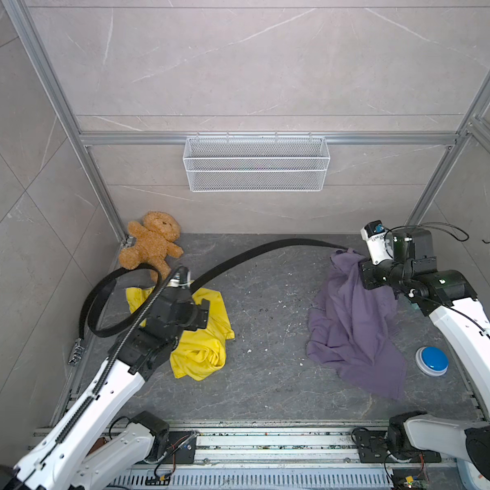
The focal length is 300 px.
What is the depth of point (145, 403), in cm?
82.4
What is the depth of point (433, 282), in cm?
49.8
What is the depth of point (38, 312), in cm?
79.8
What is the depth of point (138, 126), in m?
0.913
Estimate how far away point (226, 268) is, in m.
0.980
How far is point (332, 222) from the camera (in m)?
1.223
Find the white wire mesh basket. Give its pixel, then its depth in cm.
(204, 164), 91.0 cm
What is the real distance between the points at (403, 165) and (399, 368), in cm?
67.1
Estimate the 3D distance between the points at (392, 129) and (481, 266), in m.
0.500
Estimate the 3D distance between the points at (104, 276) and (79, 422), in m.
0.684
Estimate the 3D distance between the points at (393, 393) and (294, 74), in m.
0.924
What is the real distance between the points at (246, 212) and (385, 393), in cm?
77.3
